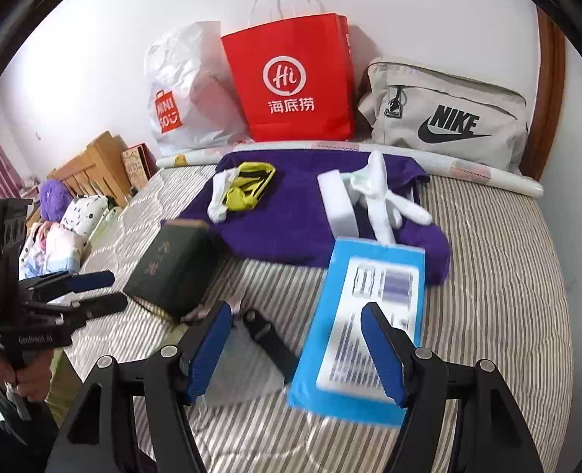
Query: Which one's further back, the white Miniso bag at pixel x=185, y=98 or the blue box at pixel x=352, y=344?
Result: white Miniso bag
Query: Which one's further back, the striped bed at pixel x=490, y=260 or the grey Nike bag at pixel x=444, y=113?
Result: grey Nike bag
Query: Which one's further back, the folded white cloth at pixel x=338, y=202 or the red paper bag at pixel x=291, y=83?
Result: red paper bag
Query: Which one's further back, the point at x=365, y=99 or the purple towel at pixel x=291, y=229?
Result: point at x=365, y=99
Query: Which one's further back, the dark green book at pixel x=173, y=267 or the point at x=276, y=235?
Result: point at x=276, y=235
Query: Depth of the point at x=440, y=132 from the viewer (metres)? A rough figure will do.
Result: 0.31
